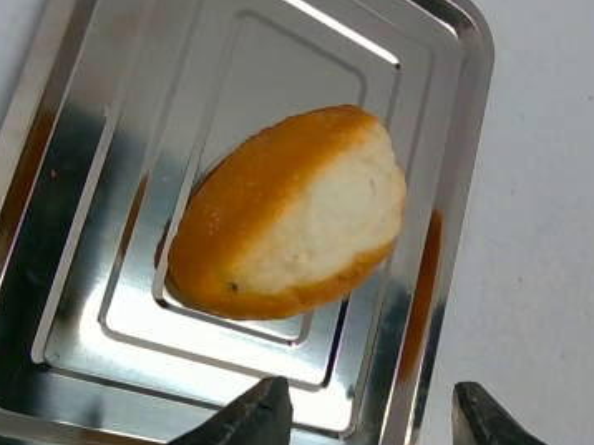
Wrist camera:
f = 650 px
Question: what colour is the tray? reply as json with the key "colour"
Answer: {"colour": "silver"}

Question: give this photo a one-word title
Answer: bread

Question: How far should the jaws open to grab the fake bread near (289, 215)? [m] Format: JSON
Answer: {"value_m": 0.095}

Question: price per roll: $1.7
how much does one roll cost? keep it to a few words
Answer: $1.7 per roll

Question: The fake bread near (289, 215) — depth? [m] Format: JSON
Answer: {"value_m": 0.313}

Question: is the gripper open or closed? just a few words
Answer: it's open

